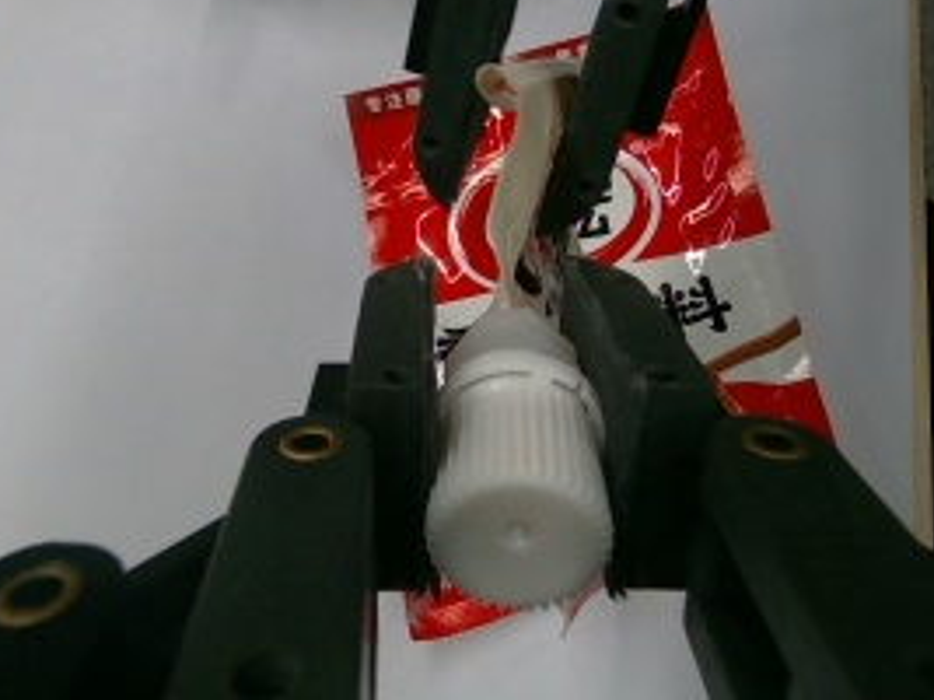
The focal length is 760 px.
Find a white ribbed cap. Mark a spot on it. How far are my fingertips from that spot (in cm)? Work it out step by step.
Where the fingertips would meet: pixel (485, 330), depth ≈ 11.4 cm
White ribbed cap: pixel (519, 533), depth ≈ 7.9 cm
Forward = object depth - fingertip depth = 7.9 - 11.4 = -3.5 cm
Right of the fingertips ≈ 0.1 cm
Down from the fingertips ≈ 1.9 cm
Distance = √(forward² + right² + down²) = √((-3.5)² + 0.1² + 1.9²) = 4.0 cm
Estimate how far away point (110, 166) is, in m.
0.380
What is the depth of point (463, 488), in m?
0.078
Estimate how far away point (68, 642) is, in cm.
5.4
